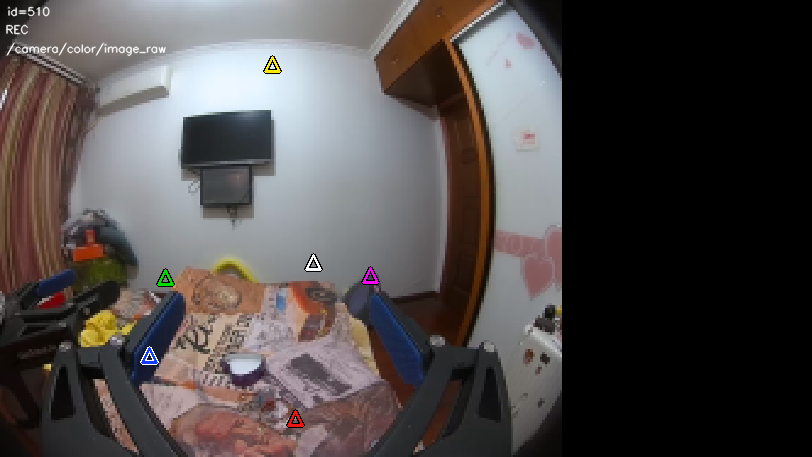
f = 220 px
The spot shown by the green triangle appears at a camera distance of 174 centimeters.
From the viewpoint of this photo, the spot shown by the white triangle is 176 centimeters away.
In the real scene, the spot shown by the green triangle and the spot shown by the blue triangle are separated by 193 centimeters, point to point.
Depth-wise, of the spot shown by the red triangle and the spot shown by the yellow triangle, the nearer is the spot shown by the red triangle.
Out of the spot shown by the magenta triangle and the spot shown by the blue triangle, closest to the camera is the spot shown by the blue triangle.
